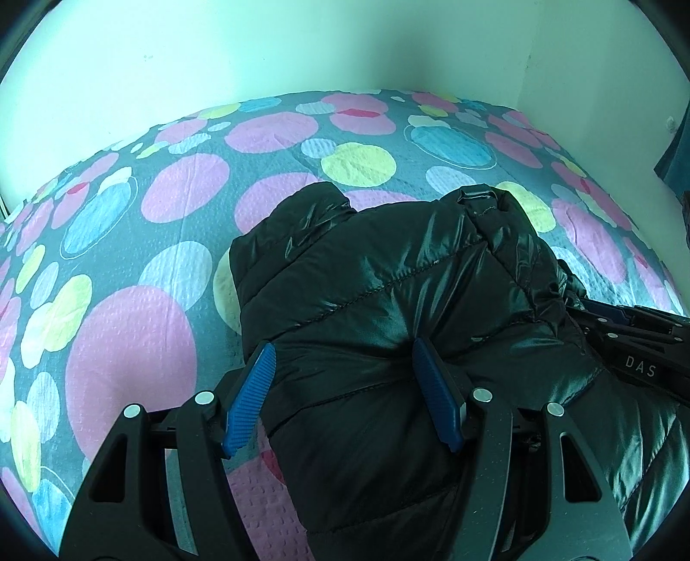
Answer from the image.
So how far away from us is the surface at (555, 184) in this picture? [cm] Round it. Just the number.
35
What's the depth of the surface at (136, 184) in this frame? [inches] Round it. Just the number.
12
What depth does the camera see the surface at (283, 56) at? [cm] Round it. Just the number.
44
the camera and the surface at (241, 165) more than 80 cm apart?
No.
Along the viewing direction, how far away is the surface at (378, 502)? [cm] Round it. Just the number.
8
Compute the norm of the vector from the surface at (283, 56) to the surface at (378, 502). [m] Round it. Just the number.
0.71
